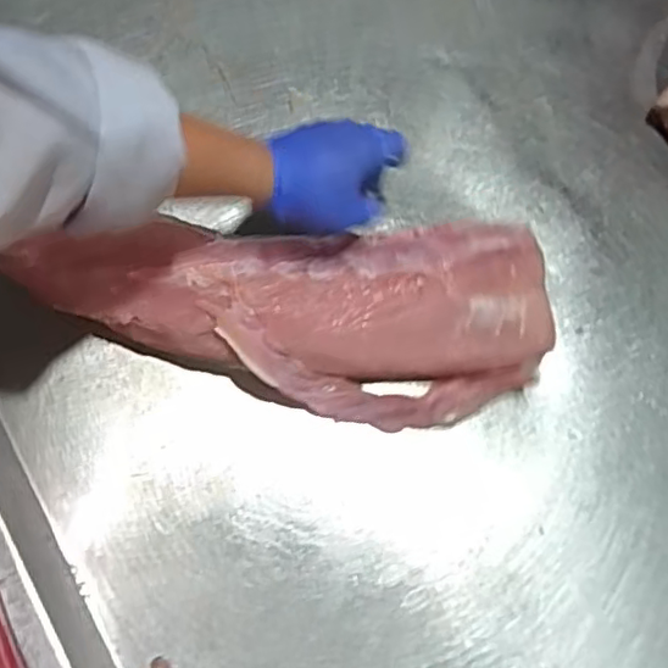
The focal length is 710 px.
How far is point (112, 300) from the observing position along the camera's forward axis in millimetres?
530

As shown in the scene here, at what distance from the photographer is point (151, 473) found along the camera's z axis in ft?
1.846

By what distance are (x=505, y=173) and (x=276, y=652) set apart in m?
0.446

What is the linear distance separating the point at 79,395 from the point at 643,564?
1.500 ft

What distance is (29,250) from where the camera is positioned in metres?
0.524

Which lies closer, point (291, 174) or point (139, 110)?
point (139, 110)

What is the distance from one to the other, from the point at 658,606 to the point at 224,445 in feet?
1.138

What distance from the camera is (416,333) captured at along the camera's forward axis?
0.561 meters

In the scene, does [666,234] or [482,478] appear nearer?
[482,478]

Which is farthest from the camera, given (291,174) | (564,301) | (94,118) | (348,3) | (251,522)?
(348,3)

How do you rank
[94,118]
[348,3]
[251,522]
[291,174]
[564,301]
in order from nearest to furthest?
[94,118] → [291,174] → [251,522] → [564,301] → [348,3]

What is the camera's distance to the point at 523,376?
0.587 meters

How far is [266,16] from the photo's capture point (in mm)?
690

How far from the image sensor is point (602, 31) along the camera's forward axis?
714mm

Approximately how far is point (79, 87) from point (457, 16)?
18.50 inches

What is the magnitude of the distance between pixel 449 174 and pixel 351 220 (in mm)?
158

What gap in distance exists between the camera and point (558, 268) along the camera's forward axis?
2.088 ft

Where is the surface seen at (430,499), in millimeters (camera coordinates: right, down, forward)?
(74, 127, 578)

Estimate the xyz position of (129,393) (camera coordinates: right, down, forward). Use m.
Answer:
(-0.168, 0.047, 0.574)

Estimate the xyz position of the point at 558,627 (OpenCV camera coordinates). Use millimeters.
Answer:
(163, 213, 559)

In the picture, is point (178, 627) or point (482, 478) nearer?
point (178, 627)

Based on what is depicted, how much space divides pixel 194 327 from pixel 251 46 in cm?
31.5

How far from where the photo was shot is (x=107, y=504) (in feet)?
1.811
